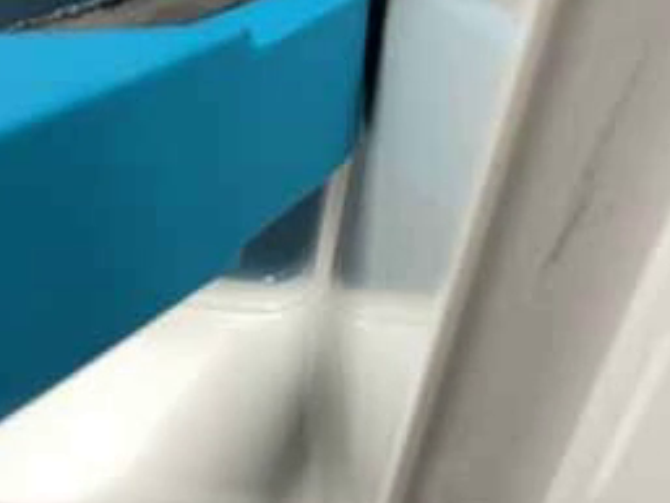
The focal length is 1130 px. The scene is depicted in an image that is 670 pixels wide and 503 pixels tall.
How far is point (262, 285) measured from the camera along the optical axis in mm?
216

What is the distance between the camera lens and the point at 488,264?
0.353ft

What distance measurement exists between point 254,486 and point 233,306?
37 mm

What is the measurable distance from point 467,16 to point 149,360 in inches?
4.41

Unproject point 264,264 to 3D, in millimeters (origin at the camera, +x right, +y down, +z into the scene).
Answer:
(-13, 2, 218)

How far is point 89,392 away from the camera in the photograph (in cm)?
19.7

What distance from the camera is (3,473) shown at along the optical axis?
184 millimetres

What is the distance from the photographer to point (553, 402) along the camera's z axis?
116 mm

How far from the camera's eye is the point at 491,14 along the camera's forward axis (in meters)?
0.100

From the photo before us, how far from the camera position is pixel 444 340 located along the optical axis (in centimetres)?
11.5

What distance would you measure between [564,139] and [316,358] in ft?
0.365

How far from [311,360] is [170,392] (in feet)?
0.082

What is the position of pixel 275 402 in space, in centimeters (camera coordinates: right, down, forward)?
(-1.0, 2.6, 20.0)

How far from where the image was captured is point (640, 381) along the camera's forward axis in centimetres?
10.0

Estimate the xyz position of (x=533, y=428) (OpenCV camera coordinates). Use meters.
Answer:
(0.020, 0.018, 0.120)

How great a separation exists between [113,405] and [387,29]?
0.274ft

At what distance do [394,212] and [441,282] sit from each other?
29 mm

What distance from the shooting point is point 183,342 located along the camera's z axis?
20.6 centimetres
